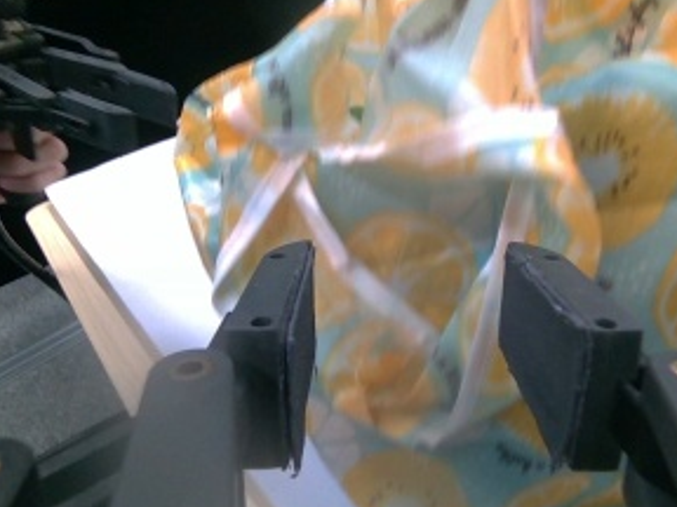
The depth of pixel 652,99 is 133 mm.
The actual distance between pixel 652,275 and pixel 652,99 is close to 48 mm.
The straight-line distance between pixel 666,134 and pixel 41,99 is 281 mm.
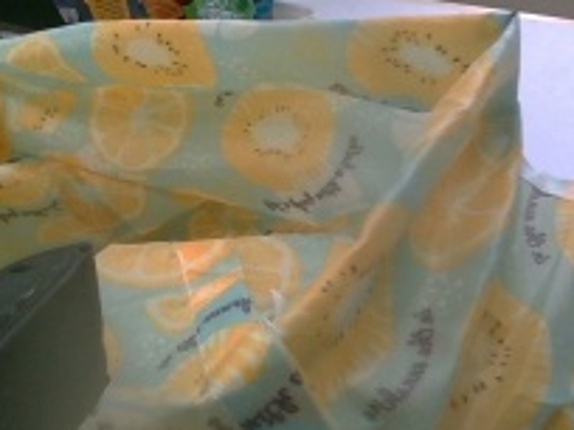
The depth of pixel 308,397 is 117 mm.
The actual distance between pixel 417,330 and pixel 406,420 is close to 19 mm.
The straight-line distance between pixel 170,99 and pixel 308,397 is 118 mm.
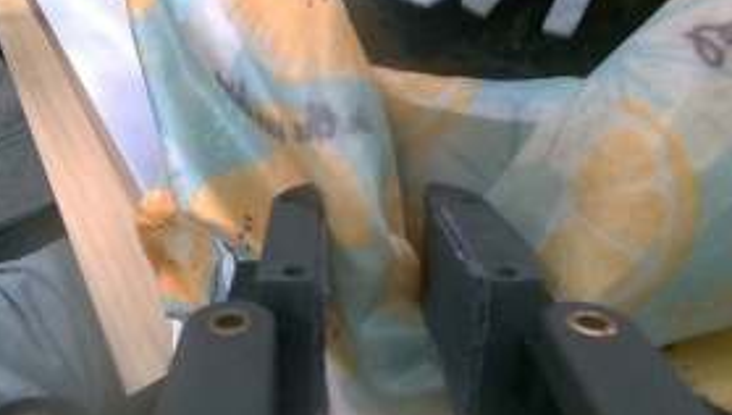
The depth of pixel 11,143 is 1341 mm.
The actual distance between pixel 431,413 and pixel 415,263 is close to 26 mm.
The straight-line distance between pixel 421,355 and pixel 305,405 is 28 mm.
